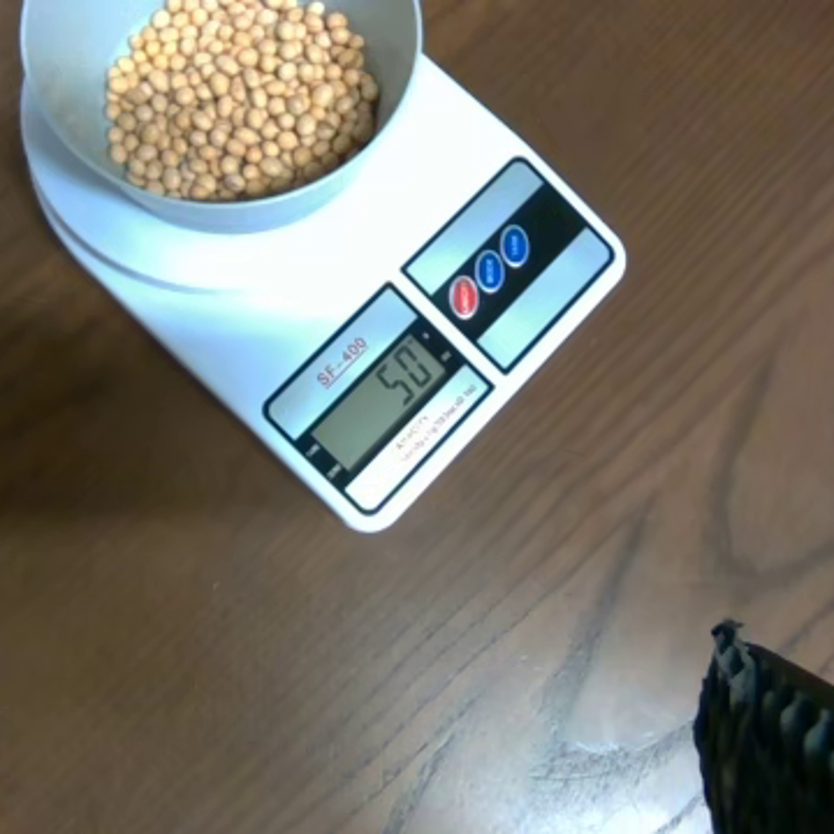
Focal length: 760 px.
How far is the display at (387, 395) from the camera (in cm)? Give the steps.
Actual span ~ 5.1 cm
Edge pixels: (330, 453), (430, 353)
Apparent span = sqrt((430 - 330)**2 + (453 - 353)**2) = 141 px
Distance from the camera = focal length * actual span / apparent span = 760 * 5.1 / 141 = 27.5 cm
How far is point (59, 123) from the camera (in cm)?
21.5
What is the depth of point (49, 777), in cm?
25.6
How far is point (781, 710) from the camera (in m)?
0.079
